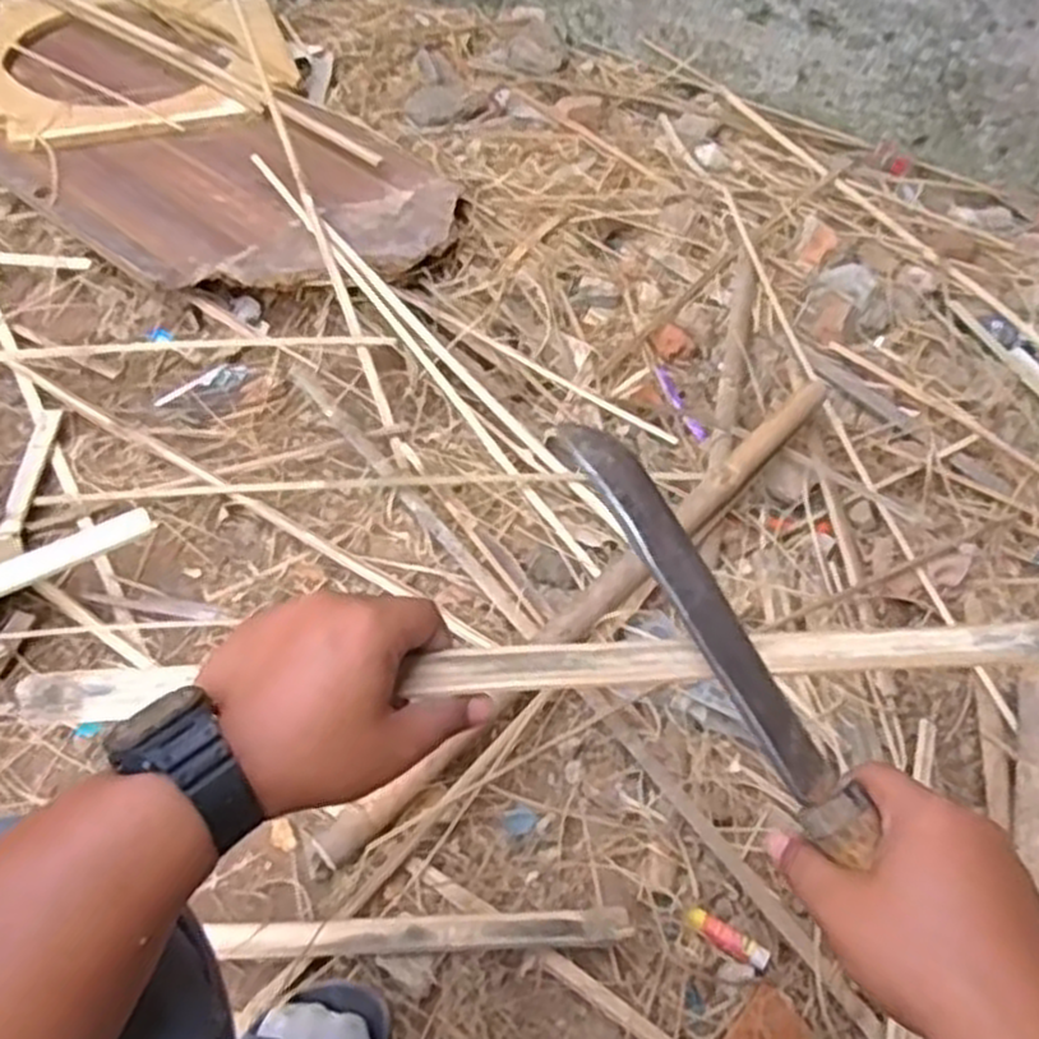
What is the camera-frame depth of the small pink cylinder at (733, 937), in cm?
80.5
